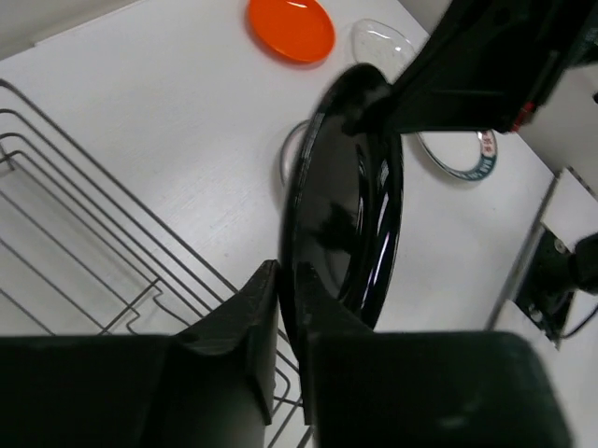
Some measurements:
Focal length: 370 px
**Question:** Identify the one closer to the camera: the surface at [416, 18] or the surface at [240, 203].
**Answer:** the surface at [240, 203]

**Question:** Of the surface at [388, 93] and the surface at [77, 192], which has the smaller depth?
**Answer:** The surface at [388, 93] is closest.

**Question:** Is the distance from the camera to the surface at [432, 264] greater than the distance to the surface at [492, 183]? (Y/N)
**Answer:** N

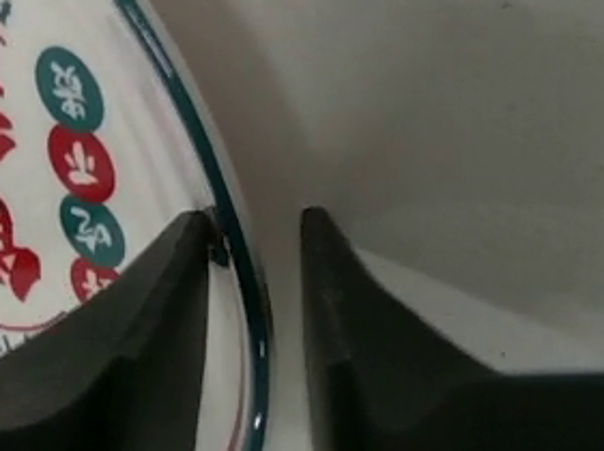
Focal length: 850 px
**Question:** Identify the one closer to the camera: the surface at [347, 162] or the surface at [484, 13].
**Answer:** the surface at [484, 13]

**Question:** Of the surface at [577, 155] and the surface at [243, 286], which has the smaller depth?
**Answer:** The surface at [577, 155] is closest.

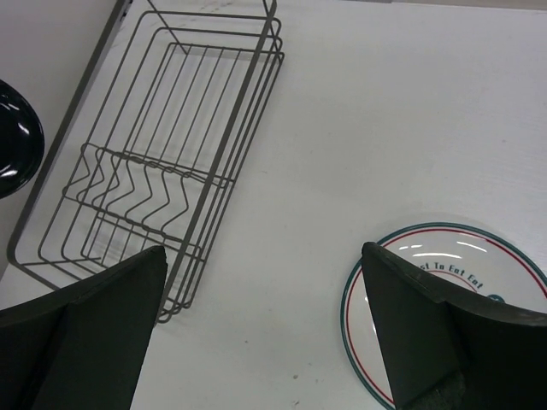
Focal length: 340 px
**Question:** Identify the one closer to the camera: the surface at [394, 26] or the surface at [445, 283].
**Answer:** the surface at [445, 283]

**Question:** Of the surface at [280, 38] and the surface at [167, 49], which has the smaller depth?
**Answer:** The surface at [280, 38] is closest.

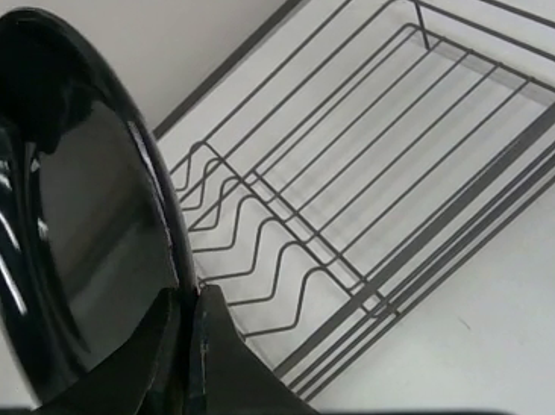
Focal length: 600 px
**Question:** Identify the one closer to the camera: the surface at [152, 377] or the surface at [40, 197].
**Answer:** the surface at [152, 377]

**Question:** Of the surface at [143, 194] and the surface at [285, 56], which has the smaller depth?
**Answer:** The surface at [143, 194] is closest.

